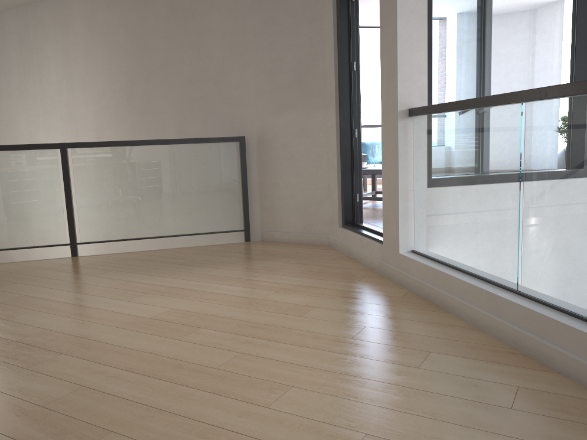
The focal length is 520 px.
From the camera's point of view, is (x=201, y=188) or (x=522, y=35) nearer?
(x=522, y=35)

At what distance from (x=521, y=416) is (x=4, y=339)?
7.82ft

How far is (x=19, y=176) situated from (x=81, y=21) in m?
2.33

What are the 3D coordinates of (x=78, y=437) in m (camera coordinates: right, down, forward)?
(-0.70, 0.71, 1.69)

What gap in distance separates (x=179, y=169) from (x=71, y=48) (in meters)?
2.46

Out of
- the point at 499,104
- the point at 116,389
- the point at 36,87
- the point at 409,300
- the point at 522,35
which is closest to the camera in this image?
the point at 116,389

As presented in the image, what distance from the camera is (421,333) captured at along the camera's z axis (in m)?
2.48

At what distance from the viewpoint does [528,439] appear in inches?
62.4

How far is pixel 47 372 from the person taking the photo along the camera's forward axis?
2.20 meters

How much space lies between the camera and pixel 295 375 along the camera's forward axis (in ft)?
6.84

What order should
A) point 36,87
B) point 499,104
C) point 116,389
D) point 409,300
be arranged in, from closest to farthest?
point 116,389
point 499,104
point 409,300
point 36,87

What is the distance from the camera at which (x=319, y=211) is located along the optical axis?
4701 millimetres

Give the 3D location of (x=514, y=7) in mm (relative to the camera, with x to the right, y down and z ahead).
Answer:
(1469, -1412, 3501)

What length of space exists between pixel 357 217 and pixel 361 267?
0.67 metres

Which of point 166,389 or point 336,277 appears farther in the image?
point 336,277

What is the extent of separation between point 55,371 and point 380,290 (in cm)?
185

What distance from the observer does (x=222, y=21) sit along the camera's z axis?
16.2ft

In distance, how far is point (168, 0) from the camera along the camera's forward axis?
206 inches

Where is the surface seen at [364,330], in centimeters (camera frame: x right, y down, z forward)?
(34, 54, 255)

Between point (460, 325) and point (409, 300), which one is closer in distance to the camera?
point (460, 325)

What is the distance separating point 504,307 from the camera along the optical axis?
234 centimetres

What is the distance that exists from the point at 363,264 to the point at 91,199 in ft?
8.13

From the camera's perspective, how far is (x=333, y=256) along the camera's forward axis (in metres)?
4.25
